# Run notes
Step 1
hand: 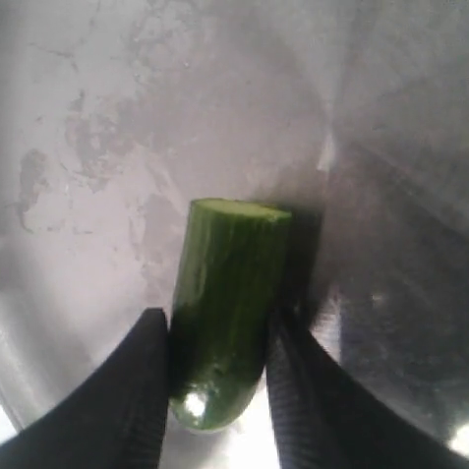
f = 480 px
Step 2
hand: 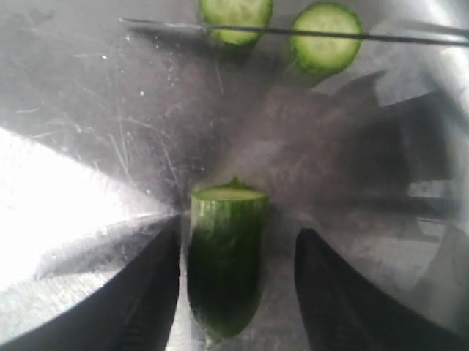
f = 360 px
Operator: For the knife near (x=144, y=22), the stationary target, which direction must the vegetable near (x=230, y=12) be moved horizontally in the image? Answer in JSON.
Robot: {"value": "left"}
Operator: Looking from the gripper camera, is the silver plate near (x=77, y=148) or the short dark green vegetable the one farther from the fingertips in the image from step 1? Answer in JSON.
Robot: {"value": "silver plate"}
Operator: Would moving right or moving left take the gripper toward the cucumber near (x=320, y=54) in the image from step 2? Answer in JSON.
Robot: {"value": "right"}
